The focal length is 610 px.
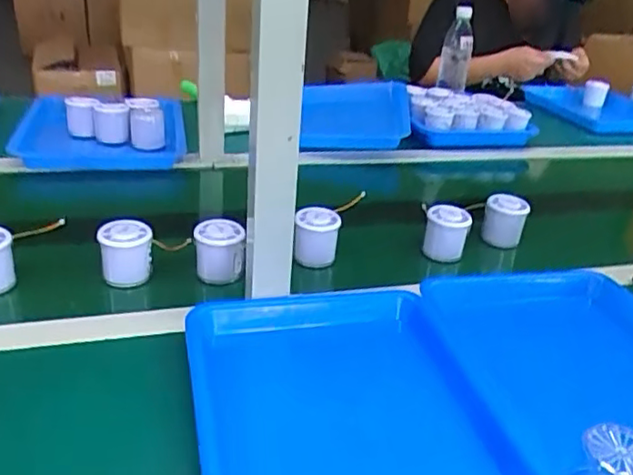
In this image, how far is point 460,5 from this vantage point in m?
1.558

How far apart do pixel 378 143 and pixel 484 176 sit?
256mm

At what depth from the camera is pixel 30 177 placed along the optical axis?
102.7 centimetres

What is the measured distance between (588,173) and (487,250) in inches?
25.96

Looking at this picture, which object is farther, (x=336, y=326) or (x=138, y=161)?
(x=138, y=161)

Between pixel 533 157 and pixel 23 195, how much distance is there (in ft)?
3.346

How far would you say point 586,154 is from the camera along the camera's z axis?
1389 mm

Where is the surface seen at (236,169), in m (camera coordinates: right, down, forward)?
(-0.137, -0.117, 1.059)

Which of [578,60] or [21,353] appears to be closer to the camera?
[21,353]

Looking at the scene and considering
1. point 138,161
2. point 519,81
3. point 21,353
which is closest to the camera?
point 21,353

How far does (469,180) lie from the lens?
1.309m

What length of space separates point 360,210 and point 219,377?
14.08 inches

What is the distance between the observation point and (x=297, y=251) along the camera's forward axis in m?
0.766

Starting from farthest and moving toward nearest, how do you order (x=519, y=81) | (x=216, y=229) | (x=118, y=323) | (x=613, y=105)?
(x=519, y=81) → (x=613, y=105) → (x=216, y=229) → (x=118, y=323)

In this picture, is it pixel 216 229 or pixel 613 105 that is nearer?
pixel 216 229

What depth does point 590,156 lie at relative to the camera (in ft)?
4.566

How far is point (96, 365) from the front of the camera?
58.1 centimetres

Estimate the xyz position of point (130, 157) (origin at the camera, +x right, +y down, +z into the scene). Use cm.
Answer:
(-31.7, -13.6, 104.7)

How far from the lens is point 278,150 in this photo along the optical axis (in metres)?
0.573

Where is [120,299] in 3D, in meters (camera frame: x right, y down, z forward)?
(-0.227, 0.072, 0.711)

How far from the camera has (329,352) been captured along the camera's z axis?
0.657 m

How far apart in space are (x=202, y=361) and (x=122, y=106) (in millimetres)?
715

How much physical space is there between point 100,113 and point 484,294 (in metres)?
0.809
